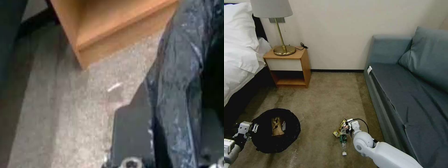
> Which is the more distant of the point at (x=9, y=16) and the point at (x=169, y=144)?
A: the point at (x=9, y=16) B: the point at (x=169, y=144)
A
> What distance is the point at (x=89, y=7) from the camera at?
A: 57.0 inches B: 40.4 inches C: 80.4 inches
B
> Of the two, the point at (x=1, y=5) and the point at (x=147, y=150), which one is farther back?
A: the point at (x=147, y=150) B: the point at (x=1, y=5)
B
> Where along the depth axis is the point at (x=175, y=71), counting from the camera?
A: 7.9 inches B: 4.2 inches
B
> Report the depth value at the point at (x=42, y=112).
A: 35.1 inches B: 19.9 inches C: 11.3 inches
A
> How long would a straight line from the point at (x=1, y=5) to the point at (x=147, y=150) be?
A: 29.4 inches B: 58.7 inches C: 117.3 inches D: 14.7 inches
A
